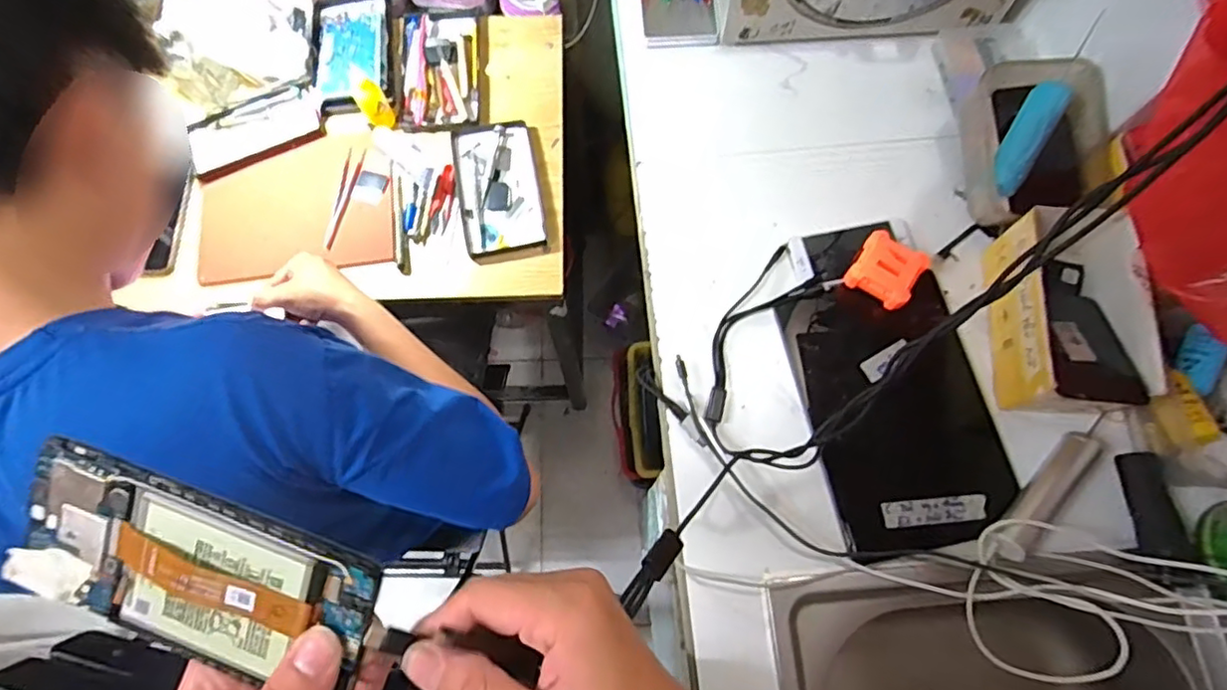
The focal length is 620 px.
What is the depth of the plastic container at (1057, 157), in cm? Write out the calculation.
Edges: (1008, 60), (1008, 223)
True span ≈ 17.3 cm
Apparent span = 223 - 60 = 163 px
Distance = focal length · true span / apparent span = 620 · 17.3 / 163 = 65.8 cm
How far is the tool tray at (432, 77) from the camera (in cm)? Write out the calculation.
Edges: (437, 14), (437, 127)
True span ≈ 15.7 cm
Apparent span = 127 - 14 = 113 px
Distance = focal length · true span / apparent span = 620 · 15.7 / 113 = 86.1 cm
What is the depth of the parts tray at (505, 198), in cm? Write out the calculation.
Edges: (488, 126), (510, 251)
True span ≈ 16.8 cm
Apparent span = √((510 - 488)² + (251 - 126)²) = 127 px
Distance = focal length · true span / apparent span = 620 · 16.8 / 127 = 82.0 cm
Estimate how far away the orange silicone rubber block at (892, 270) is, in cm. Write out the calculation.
Edges: (921, 251), (885, 309)
True span ≈ 7.4 cm
Apparent span = √((921 - 885)² + (309 - 251)²) = 68 px
Distance = focal length · true span / apparent span = 620 · 7.4 / 68 = 67.5 cm
